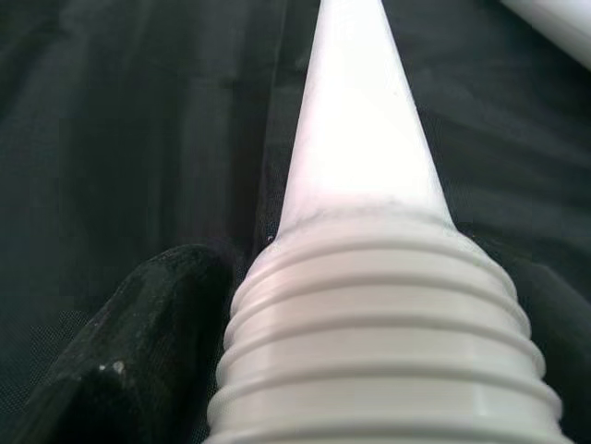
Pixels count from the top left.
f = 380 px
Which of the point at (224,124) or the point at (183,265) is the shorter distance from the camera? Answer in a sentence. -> The point at (183,265) is closer.
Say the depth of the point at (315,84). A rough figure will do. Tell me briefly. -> About 105 mm from the camera.
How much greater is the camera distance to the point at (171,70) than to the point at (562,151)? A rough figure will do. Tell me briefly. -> Approximately 31 mm.
